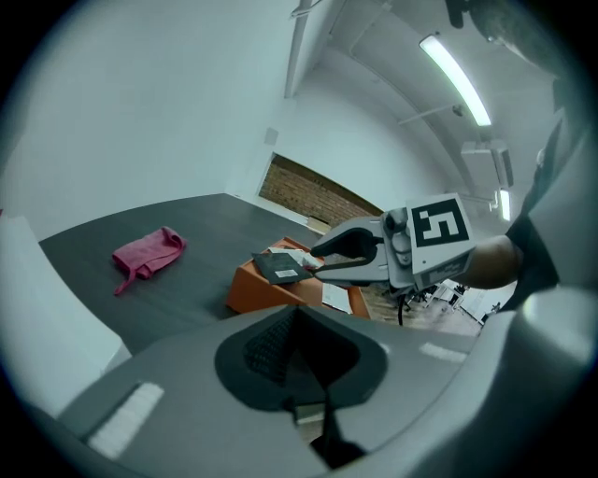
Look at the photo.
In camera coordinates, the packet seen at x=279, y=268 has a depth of 22.5 cm.
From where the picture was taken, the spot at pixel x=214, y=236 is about 39.6 cm away.
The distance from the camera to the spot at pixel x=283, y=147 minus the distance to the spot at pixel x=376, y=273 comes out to 151.7 cm.
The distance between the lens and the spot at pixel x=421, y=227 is 11.6 cm.
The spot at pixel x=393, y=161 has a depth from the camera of 188.6 cm.
